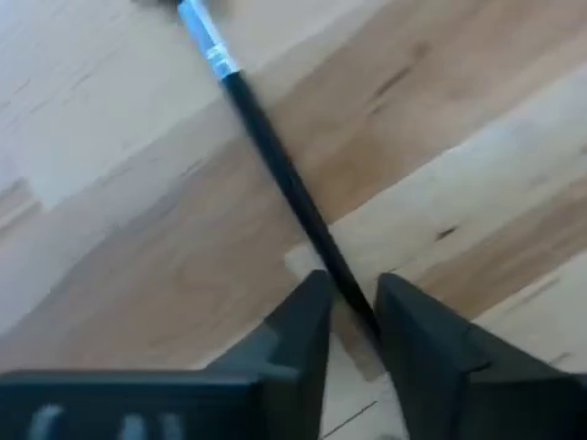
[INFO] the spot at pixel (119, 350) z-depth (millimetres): 98
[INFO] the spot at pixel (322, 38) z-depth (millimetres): 85
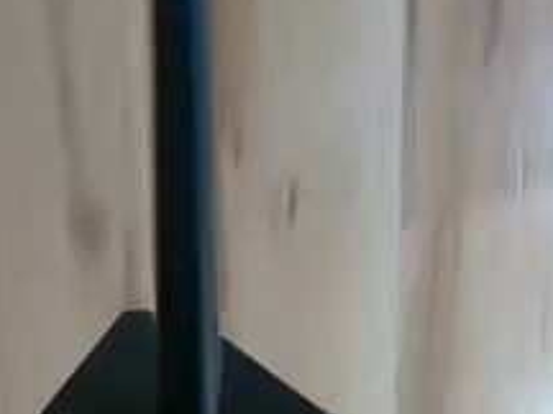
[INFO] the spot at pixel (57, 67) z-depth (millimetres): 120
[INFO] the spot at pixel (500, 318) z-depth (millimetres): 180
